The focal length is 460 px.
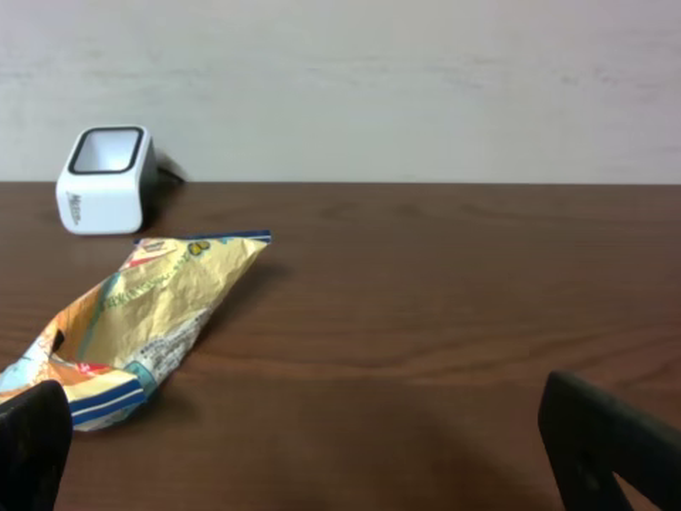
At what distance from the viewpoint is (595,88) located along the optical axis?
1.848 ft

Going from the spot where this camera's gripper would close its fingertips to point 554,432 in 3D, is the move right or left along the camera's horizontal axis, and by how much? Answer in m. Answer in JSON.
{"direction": "right", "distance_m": 0.052}

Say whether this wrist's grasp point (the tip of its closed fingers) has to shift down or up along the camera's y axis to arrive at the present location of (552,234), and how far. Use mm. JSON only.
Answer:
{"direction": "up", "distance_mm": 56}

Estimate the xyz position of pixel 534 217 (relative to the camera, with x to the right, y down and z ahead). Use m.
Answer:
(0.211, -0.042, 0.526)

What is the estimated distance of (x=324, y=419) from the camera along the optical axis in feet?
0.951

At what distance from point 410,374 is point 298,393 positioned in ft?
0.259

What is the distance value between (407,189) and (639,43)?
0.970 ft

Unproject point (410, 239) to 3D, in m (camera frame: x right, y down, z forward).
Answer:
(0.071, -0.017, 0.481)

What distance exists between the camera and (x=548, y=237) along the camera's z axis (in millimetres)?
490

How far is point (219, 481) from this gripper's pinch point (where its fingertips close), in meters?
0.190

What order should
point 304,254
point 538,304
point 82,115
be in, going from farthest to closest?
point 82,115 → point 304,254 → point 538,304

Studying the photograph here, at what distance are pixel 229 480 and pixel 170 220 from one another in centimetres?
33.2

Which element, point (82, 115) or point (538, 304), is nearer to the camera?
point (538, 304)

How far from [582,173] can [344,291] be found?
0.399 metres

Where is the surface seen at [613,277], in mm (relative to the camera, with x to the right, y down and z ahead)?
(242, 19, 432)

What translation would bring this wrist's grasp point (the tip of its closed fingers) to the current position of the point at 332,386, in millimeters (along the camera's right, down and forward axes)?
(3, 54, 218)

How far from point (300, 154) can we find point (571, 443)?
53.9 centimetres

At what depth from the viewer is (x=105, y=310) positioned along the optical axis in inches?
11.91

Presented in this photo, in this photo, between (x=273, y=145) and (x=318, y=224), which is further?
(x=273, y=145)

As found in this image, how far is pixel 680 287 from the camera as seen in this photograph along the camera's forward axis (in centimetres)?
42.1

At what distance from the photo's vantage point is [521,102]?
1.865ft

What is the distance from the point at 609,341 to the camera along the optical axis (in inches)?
14.14

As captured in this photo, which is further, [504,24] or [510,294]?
[504,24]

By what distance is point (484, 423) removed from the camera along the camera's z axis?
292 millimetres

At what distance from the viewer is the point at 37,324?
0.354m

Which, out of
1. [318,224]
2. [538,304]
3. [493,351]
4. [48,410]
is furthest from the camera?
[318,224]

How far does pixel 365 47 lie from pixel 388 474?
45.1cm
